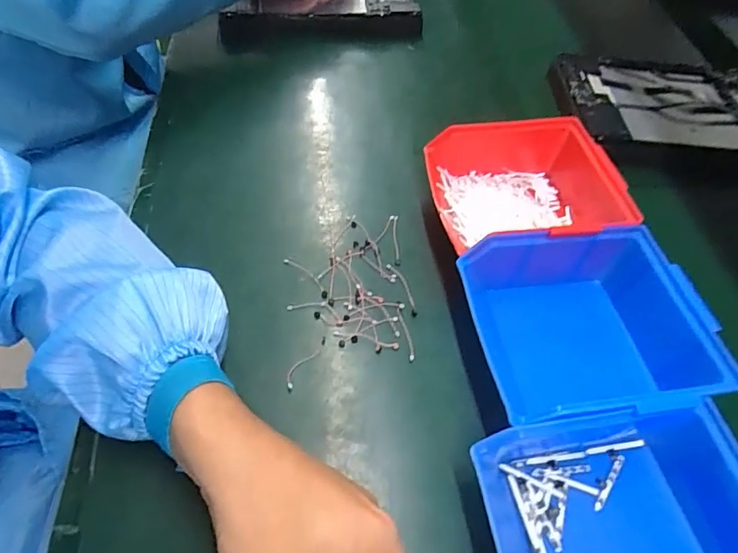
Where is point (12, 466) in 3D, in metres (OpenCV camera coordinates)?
(-0.291, 0.154, 0.383)

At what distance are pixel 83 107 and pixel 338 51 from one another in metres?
0.33

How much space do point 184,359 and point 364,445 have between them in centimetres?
13.2

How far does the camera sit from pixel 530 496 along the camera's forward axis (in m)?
0.30

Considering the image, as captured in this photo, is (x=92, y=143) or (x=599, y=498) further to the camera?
(x=92, y=143)

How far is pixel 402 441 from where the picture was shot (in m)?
0.32

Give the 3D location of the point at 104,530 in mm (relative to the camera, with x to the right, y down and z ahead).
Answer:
(-149, 142, 270)

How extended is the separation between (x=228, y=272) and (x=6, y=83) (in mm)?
401

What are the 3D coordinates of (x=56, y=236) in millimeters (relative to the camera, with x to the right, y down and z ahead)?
(-193, -25, 279)

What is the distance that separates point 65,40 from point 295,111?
0.22 m

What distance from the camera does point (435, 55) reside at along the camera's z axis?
1.824ft

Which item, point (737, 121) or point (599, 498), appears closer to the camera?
point (599, 498)

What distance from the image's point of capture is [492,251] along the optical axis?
340 mm

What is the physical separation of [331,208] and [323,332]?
118 mm

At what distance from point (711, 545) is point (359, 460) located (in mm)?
204

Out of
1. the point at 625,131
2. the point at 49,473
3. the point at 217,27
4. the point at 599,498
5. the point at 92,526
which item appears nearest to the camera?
the point at 92,526

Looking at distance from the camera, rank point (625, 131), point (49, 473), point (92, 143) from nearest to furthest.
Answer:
point (49, 473) → point (625, 131) → point (92, 143)

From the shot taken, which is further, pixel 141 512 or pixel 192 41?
pixel 192 41

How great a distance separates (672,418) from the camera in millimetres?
299

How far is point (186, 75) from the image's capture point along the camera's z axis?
20.19 inches

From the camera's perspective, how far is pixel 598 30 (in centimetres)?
70.6

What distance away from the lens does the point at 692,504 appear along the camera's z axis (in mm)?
303

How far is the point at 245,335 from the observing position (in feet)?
1.11
